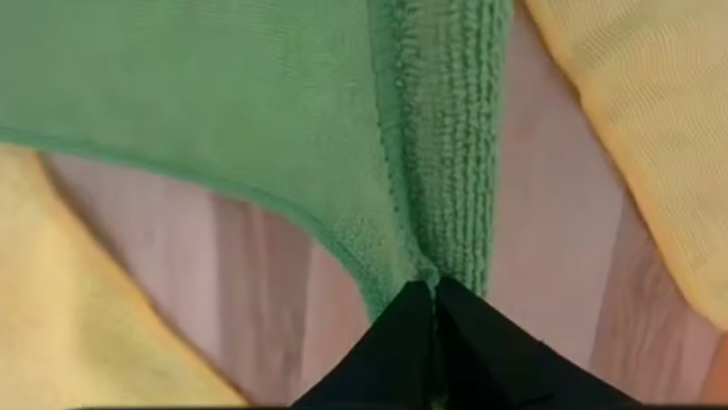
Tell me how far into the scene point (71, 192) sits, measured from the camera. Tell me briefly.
The camera is separated from point (71, 192) by 0.192 m.
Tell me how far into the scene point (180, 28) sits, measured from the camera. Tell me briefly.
The camera is separated from point (180, 28) by 0.182 m.
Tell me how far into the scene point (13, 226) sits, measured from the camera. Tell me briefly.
The camera is separated from point (13, 226) by 0.191 m.
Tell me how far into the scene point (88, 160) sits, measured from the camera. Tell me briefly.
The camera is separated from point (88, 160) by 0.190 m.
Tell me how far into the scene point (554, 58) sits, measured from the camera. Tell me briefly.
The camera is separated from point (554, 58) by 0.199 m.
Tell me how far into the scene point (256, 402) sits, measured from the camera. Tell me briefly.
The camera is separated from point (256, 402) by 0.220 m.
